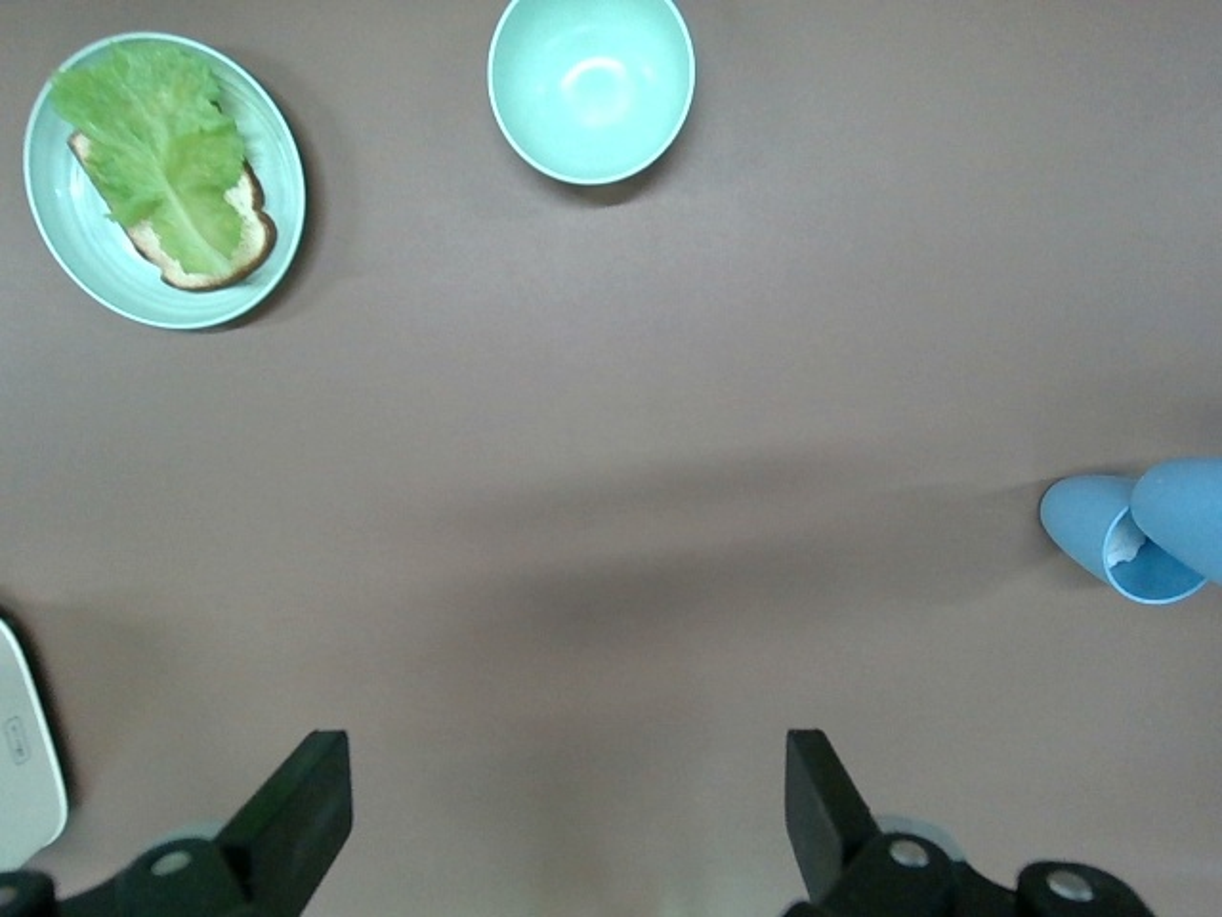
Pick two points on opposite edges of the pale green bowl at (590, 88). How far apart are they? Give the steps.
True size ≈ 13.5 cm
Opposite edges: (487, 93), (694, 93)
Size in pixels = 694 − 487 = 207 px
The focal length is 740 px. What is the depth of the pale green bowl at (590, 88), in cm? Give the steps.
Distance from the camera = focal length × true size ÷ size in pixels = 740 × 13.5 ÷ 207 = 48.3 cm
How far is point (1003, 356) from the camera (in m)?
0.555
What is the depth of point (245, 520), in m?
0.596
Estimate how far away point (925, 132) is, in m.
0.525
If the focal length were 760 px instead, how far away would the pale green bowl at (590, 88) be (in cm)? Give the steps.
Distance from the camera = focal length × true size ÷ size in pixels = 760 × 13.5 ÷ 207 = 49.6 cm
